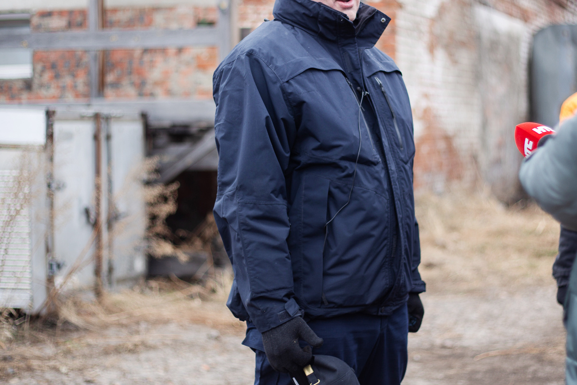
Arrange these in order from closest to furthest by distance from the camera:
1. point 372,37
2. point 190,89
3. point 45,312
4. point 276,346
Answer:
1. point 276,346
2. point 372,37
3. point 45,312
4. point 190,89

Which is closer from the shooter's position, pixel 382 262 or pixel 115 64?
pixel 382 262

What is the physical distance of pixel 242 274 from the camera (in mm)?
1800

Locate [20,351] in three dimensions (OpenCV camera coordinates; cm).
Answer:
(-161, 96, 437)

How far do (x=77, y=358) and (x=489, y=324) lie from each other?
276cm

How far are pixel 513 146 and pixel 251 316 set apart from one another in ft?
32.7

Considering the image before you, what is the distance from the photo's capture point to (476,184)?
9230mm

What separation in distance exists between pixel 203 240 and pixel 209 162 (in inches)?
34.8

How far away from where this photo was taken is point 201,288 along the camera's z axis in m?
5.63

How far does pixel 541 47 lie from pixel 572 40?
0.51 m

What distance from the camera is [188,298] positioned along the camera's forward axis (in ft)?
18.2

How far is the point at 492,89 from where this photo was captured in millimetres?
9834

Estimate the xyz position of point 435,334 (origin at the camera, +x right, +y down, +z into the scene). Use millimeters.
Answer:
(1019, 981, 4704)

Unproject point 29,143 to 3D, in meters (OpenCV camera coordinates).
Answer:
(-1.70, -0.33, 4.69)

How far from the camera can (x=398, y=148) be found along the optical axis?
6.66 ft

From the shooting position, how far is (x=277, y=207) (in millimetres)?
1803

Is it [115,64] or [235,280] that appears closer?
[235,280]

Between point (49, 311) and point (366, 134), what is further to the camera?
point (49, 311)

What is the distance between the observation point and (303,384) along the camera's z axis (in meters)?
1.79

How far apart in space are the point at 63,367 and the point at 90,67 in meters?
3.10

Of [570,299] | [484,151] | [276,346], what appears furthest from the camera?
[484,151]

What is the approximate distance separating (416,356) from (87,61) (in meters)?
5.36

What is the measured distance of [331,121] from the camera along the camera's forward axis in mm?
1862
